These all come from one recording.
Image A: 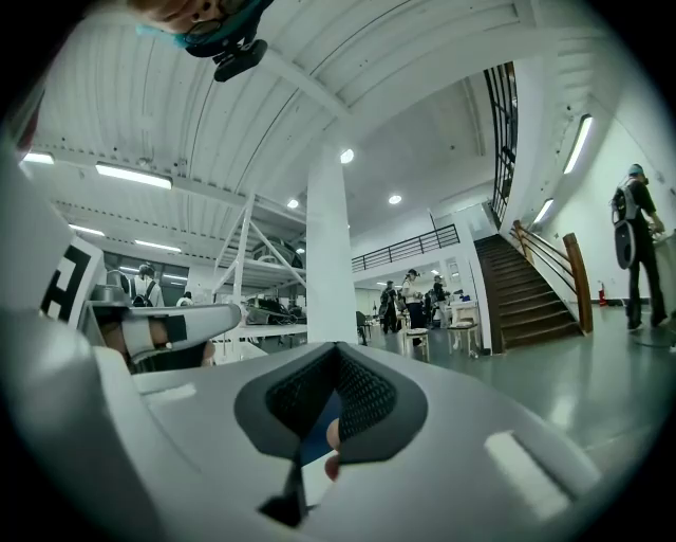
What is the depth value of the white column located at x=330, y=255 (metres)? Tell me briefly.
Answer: Around 1.03 m.
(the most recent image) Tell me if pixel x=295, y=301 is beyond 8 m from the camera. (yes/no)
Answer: no
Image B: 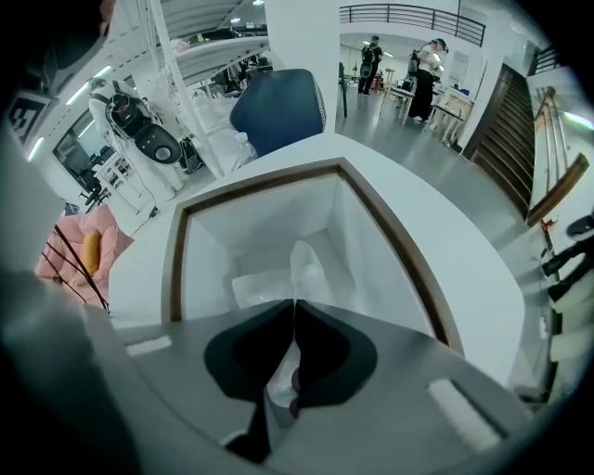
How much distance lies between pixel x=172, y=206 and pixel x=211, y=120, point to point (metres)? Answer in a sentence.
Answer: My estimate is 1.19 m.
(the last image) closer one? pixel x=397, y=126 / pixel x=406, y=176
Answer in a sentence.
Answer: That would be pixel x=406, y=176.
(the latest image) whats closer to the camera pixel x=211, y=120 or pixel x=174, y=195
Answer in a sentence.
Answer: Pixel x=211, y=120 is nearer the lens.
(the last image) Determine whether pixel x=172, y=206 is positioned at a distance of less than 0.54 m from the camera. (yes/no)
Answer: no
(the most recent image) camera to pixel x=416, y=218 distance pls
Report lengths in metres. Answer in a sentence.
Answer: It's about 0.16 m away.
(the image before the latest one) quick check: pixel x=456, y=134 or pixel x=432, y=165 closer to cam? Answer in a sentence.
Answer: Pixel x=456, y=134 is the nearer one.
